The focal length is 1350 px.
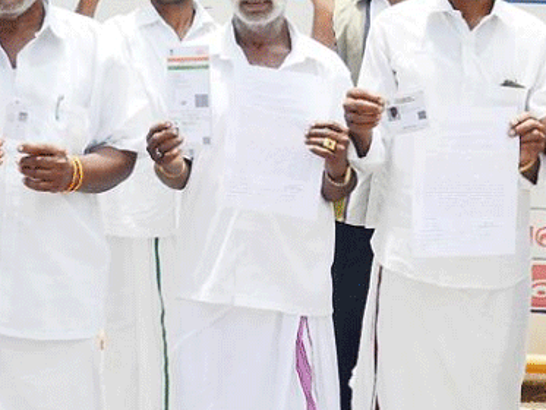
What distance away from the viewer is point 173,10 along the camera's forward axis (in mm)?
4441

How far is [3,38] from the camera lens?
3494 mm

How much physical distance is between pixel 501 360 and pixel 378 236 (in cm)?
48

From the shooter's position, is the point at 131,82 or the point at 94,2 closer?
the point at 131,82

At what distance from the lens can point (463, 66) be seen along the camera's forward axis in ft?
12.1

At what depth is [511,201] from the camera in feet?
11.6

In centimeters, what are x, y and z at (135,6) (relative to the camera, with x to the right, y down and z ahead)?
(-62, -89, 605)

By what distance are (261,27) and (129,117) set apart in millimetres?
479

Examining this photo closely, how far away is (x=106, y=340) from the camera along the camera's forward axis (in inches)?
184

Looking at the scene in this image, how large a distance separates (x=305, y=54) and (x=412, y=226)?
0.57m

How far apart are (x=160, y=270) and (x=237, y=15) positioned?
3.64ft

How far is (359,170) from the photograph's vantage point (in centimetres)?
374

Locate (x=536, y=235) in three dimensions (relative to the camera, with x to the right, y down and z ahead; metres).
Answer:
(1.11, 0.13, 5.77)

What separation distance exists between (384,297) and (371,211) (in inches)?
10.3

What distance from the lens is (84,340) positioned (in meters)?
3.48

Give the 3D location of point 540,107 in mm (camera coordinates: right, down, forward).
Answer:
(718, -262, 3661)

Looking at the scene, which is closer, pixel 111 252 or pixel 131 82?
pixel 131 82

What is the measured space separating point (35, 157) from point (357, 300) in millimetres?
1639

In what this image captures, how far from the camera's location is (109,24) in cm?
449

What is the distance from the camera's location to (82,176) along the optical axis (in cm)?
335
